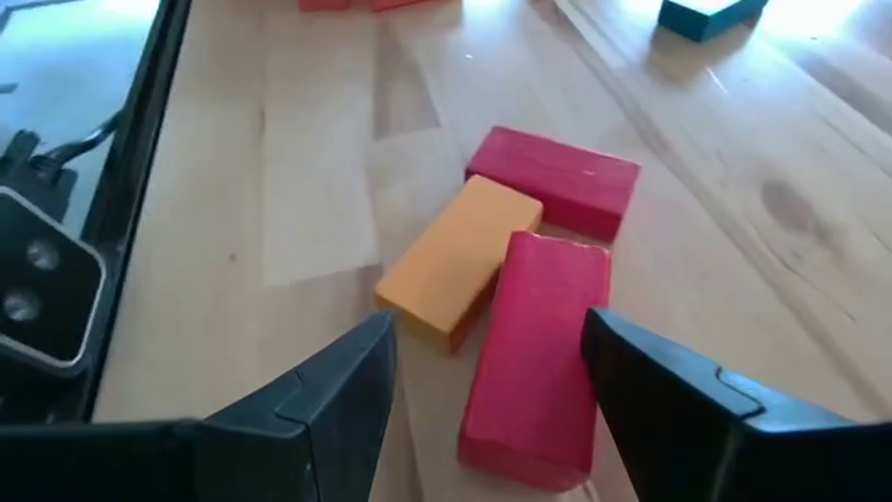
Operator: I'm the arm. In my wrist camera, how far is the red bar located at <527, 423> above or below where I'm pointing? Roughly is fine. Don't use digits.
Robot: Down by fifteen millimetres
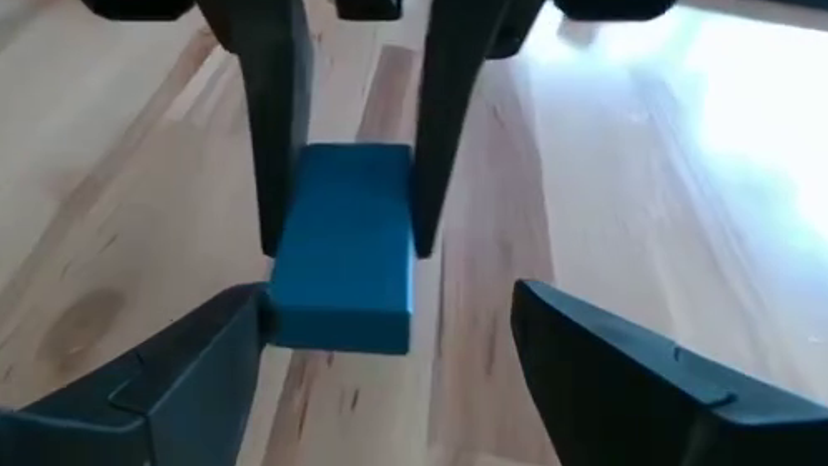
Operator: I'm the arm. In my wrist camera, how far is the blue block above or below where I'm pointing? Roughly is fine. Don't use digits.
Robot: Up by four millimetres
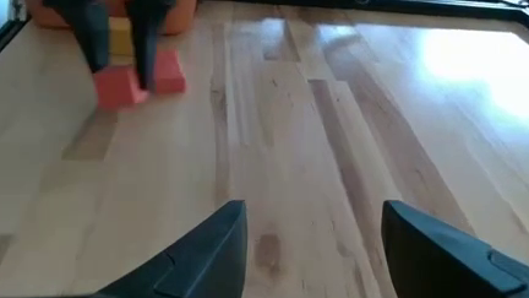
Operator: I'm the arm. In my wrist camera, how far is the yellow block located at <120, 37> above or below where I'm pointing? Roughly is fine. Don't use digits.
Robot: Up by eighteen millimetres
